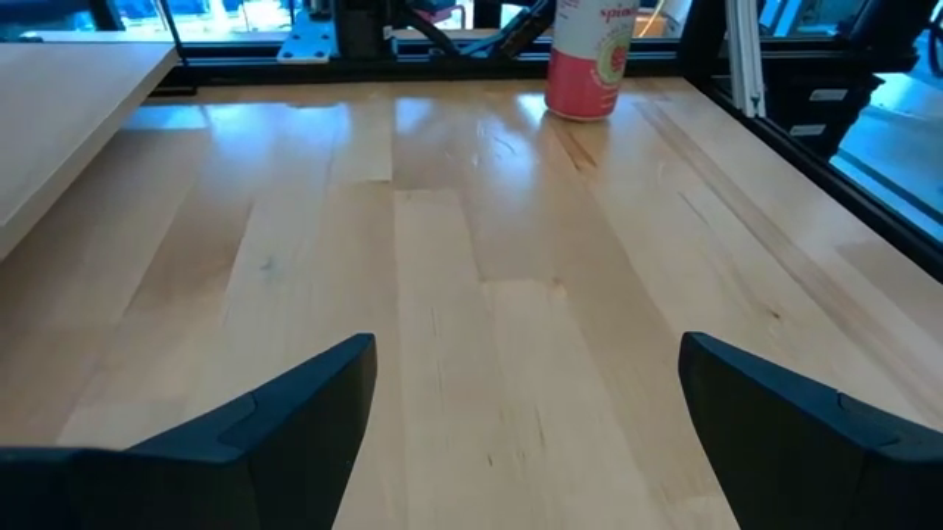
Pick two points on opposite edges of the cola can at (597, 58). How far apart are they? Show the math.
Actual size ≈ 6.1 cm
Edges: (552, 52), (624, 62)
Size in pixels = sqrt((624 - 552)^2 + (62 - 52)^2) = 73 px
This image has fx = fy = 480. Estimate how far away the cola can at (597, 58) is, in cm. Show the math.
Distance from the camera = focal length * actual size / size in pixels = 480 * 6.1 / 73 = 40.1 cm
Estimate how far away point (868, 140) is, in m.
1.97
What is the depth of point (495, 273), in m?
0.28
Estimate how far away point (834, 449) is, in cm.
6.4
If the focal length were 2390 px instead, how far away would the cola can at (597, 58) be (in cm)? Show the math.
Distance from the camera = focal length * actual size / size in pixels = 2390 * 6.1 / 73 = 199.7 cm
